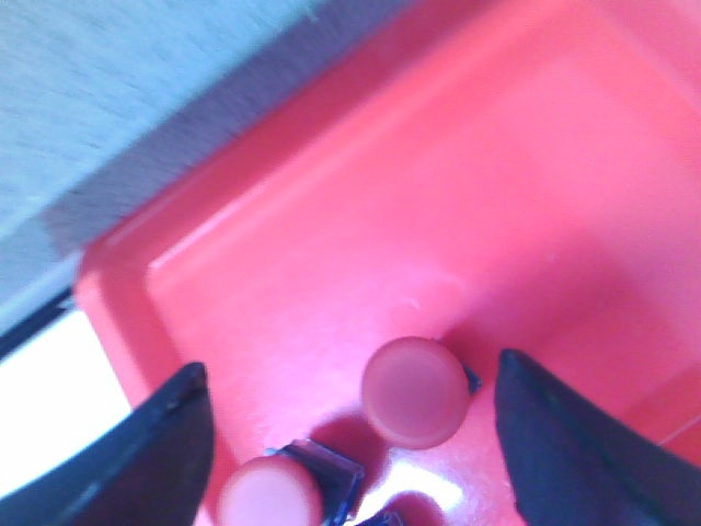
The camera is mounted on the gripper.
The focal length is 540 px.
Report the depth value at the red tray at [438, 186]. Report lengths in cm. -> The camera is 27.6 centimetres from the red tray at [438, 186].
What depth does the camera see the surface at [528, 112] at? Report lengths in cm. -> Estimated at 27.3 centimetres.
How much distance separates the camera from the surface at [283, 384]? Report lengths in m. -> The depth is 0.274 metres.
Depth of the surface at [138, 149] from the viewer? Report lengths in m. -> Around 0.221 metres.
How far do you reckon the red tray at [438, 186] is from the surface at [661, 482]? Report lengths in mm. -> Somewhere around 218 millimetres.
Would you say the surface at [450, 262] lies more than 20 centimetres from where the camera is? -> yes
